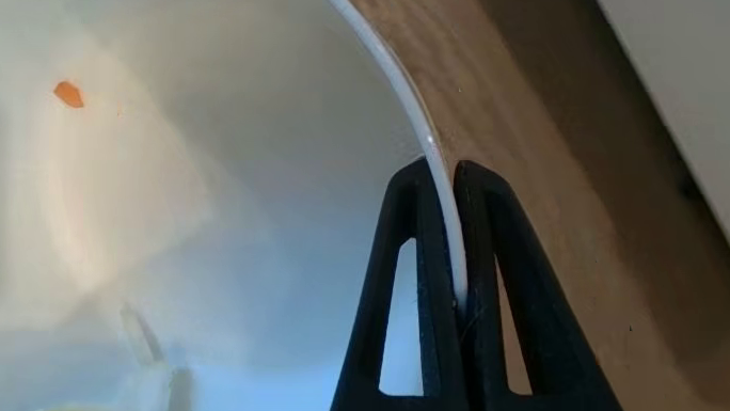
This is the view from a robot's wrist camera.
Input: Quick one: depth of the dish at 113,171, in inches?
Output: 6.8 inches
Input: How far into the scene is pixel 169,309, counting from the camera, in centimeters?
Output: 18.0 centimeters
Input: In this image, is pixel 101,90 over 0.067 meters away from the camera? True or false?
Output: true
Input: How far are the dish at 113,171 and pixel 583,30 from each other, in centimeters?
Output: 70.0 centimeters
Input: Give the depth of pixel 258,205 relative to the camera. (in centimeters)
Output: 17.1 centimeters
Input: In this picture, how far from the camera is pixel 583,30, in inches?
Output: 30.3 inches
